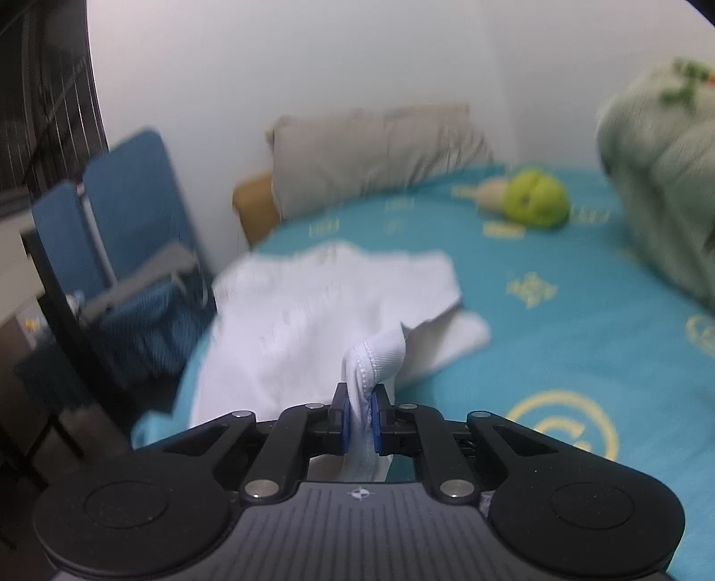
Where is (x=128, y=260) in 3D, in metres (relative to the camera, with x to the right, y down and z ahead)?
(-0.838, -0.186, 0.983)

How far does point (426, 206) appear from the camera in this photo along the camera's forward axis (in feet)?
2.386

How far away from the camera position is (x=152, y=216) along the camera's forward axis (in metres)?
0.968

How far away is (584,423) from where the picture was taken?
15.7 centimetres

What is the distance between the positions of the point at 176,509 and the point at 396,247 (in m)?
0.497

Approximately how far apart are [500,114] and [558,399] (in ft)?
4.360

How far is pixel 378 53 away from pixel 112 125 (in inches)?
40.39

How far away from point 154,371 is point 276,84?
3.266 ft

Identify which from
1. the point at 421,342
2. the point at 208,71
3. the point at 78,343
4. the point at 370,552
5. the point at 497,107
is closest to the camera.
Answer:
the point at 370,552

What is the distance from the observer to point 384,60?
0.948 meters

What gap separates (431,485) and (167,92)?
133.5cm

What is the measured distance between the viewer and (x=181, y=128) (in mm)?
918

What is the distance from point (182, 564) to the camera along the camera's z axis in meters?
0.035

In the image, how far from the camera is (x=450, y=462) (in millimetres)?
70

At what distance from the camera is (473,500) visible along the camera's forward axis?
56 millimetres

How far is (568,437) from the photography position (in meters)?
0.154

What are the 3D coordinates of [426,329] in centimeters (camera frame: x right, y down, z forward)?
(5.2, 1.4, 26.1)

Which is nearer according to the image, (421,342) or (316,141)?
(421,342)

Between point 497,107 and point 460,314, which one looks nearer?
point 460,314

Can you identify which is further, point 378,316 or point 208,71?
point 208,71

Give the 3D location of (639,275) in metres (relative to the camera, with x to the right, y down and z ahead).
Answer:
(0.315, -0.041, 0.276)

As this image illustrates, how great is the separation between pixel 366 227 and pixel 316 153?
38.4cm

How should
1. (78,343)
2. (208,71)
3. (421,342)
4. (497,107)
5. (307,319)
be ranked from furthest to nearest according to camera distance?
1. (497,107)
2. (208,71)
3. (78,343)
4. (421,342)
5. (307,319)
